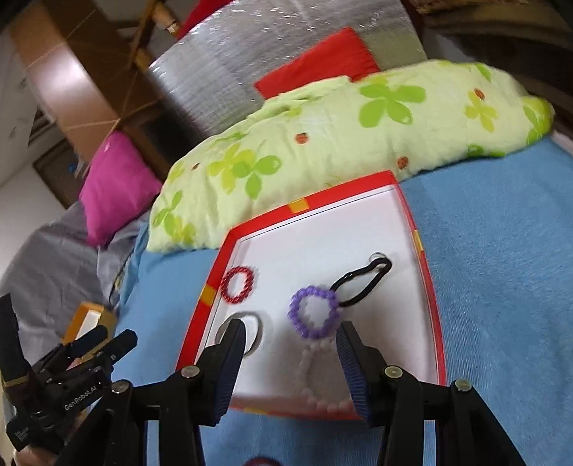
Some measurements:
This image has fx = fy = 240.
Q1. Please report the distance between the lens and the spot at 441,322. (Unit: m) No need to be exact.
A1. 0.16

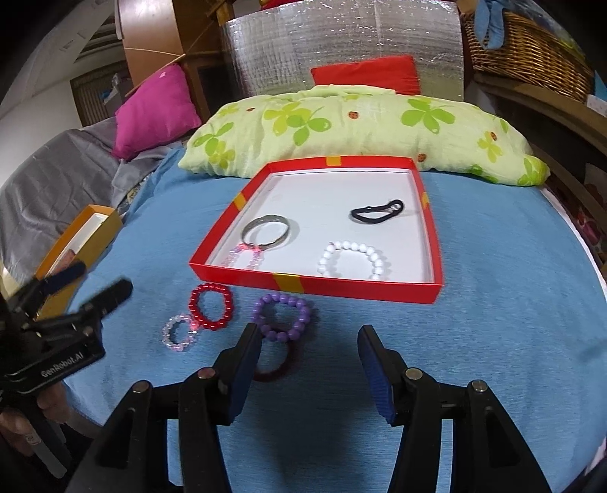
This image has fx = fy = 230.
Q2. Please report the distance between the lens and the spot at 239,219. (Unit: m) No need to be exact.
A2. 0.34

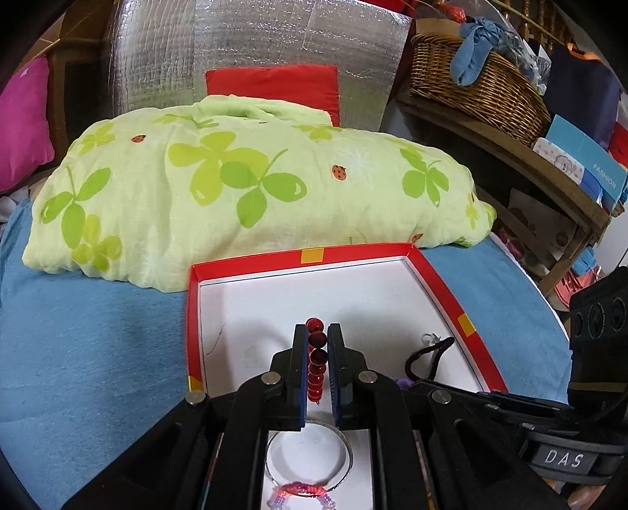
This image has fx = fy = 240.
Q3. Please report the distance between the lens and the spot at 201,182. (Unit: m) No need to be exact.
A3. 0.21

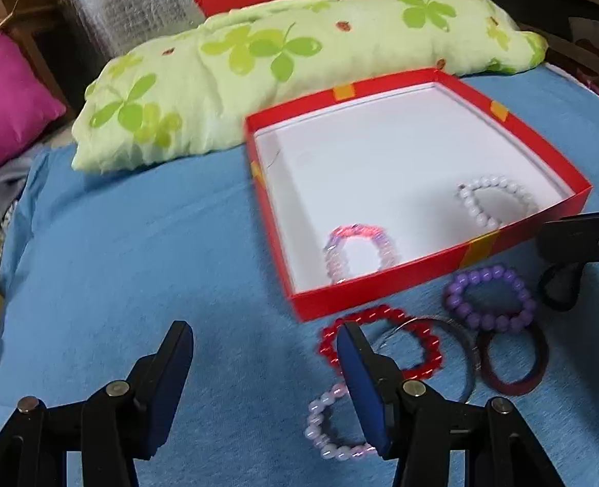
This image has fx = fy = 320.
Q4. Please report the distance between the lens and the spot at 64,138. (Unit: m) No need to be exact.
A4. 0.52

